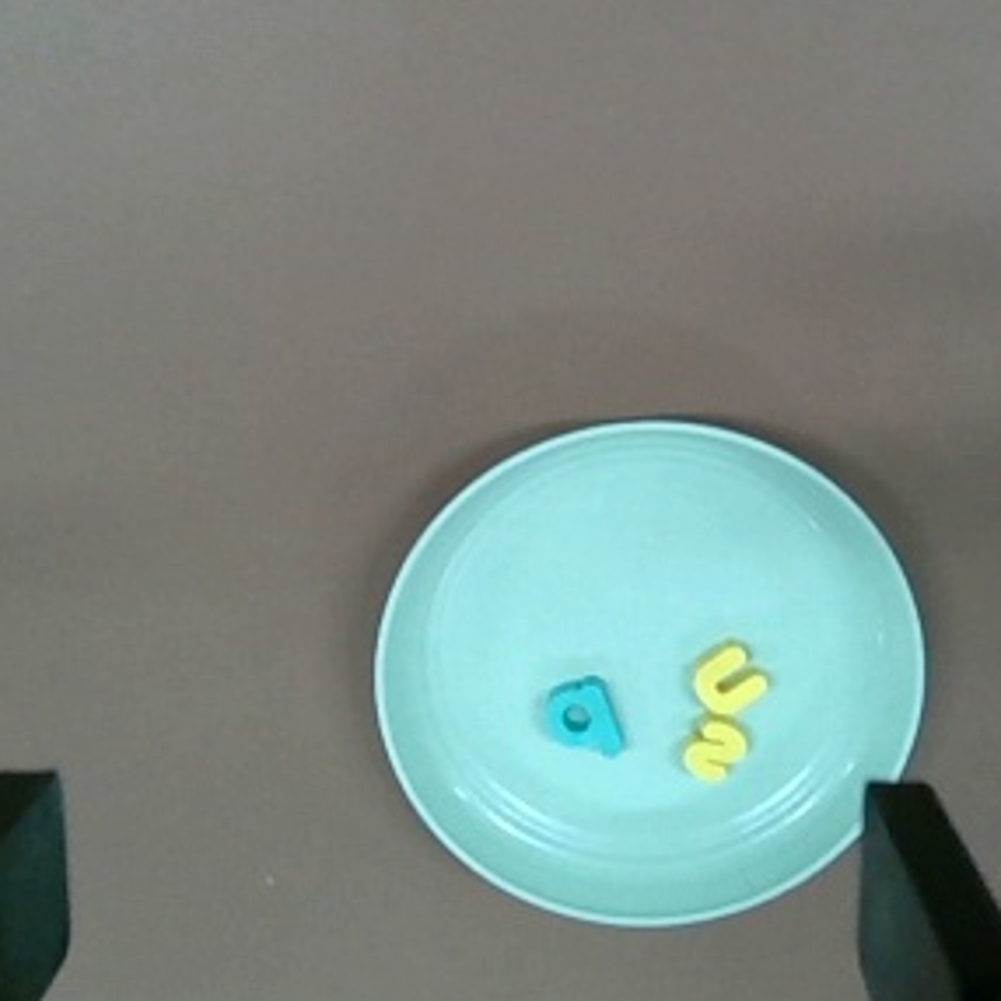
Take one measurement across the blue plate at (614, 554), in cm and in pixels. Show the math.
Physical span: about 19.7 cm
Edges: (499, 883), (796, 463)
Apparent span = sqrt((796 - 499)^2 + (883 - 463)^2) = 514 px
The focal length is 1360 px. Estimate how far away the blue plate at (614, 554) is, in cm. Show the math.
Distance = focal length * physical span / apparent span = 1360 * 19.7 / 514 = 52.1 cm
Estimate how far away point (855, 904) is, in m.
0.53
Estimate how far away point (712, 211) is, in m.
0.48
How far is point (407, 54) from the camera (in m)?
0.46
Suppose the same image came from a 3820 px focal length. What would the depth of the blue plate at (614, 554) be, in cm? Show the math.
Distance = focal length * physical span / apparent span = 3820 * 19.7 / 514 = 146.4 cm
